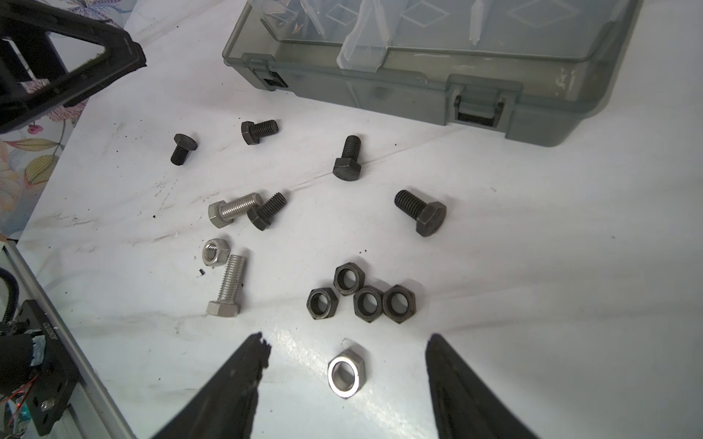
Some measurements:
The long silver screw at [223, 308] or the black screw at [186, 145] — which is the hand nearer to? the long silver screw
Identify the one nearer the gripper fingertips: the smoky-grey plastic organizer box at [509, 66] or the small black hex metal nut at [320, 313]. the small black hex metal nut
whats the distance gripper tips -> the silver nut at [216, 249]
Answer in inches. 7.8 inches
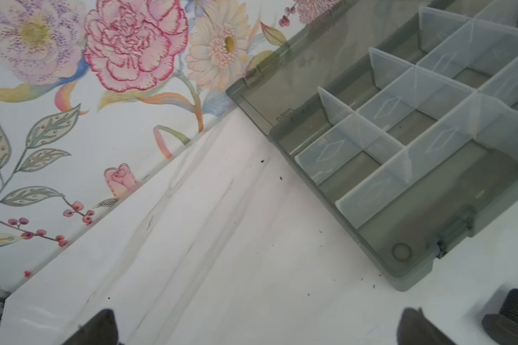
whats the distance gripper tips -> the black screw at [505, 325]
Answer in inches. 7.1 inches
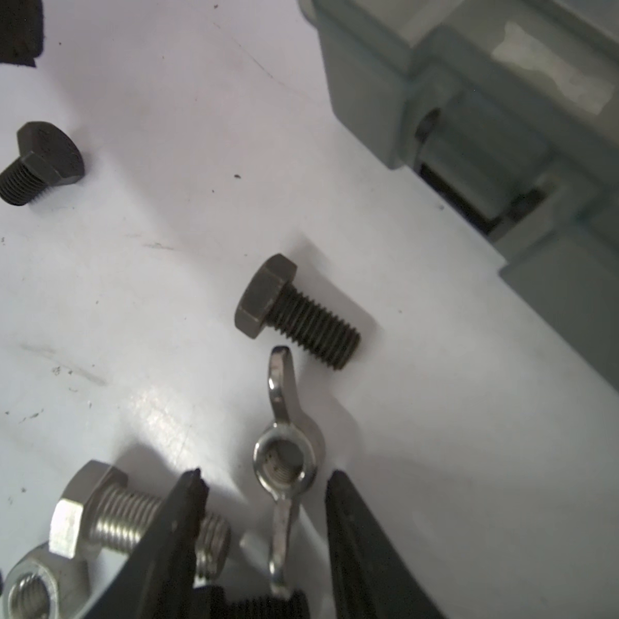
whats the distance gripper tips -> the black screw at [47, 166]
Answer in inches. 5.0 inches
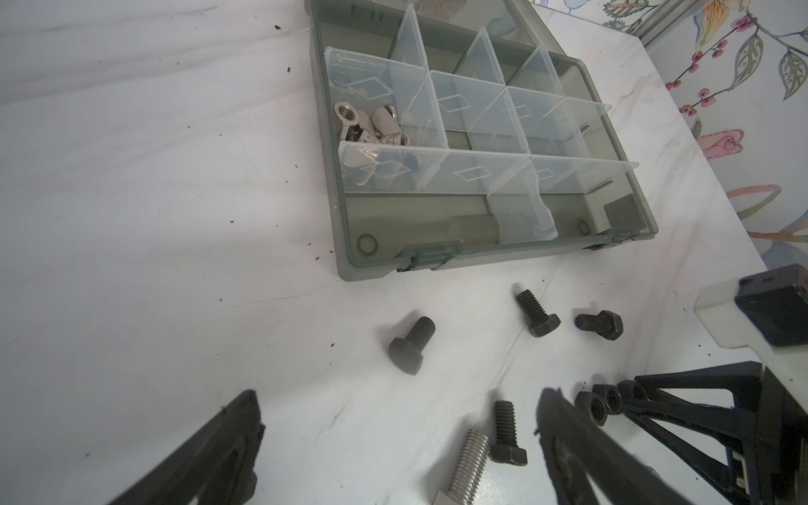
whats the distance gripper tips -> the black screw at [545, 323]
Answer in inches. 6.8 inches
